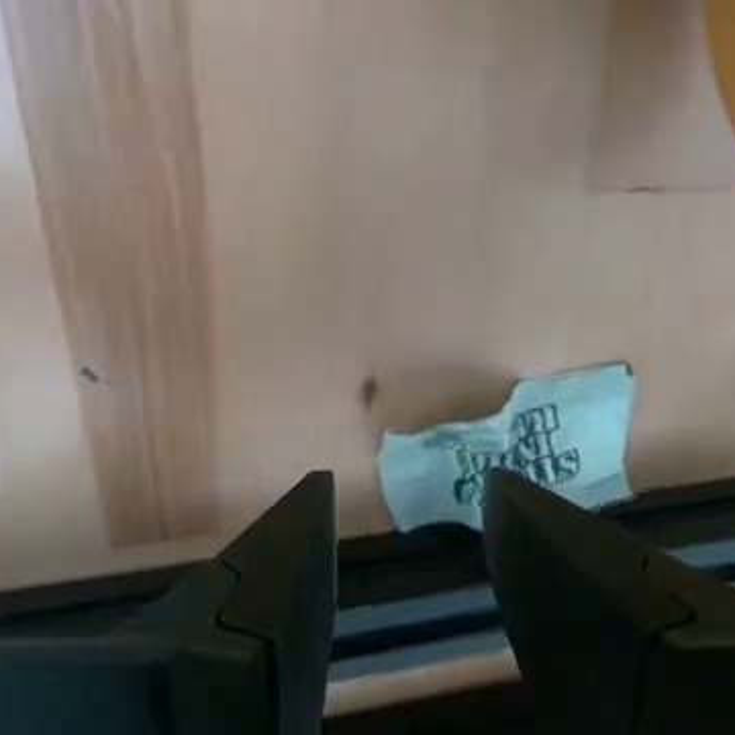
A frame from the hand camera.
(1) Gripper needs to go left or right to reach the pale green packet seen at (x=554, y=437)?
Solution: right
